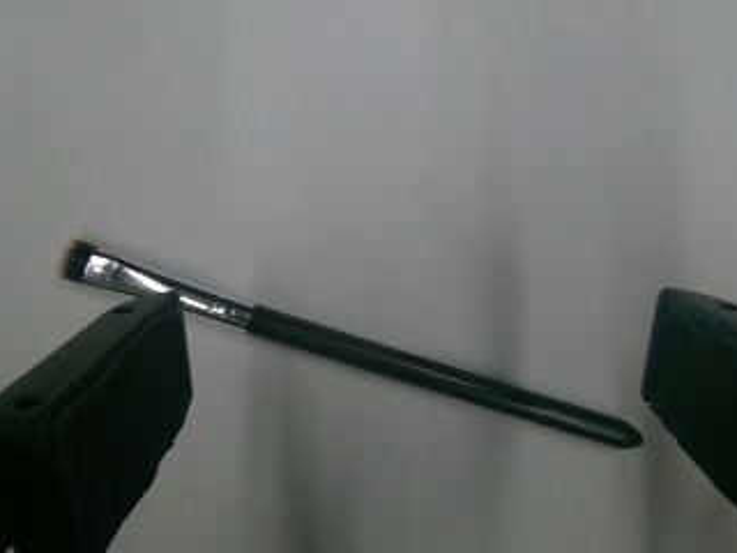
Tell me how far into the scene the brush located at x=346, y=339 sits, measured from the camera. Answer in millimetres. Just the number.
127
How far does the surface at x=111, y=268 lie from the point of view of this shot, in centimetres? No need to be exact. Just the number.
13
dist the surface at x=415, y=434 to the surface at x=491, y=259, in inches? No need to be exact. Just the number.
2
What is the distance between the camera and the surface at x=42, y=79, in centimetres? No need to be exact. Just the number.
13
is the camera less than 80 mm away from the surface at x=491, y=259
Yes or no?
no
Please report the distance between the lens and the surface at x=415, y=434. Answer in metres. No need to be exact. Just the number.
0.13
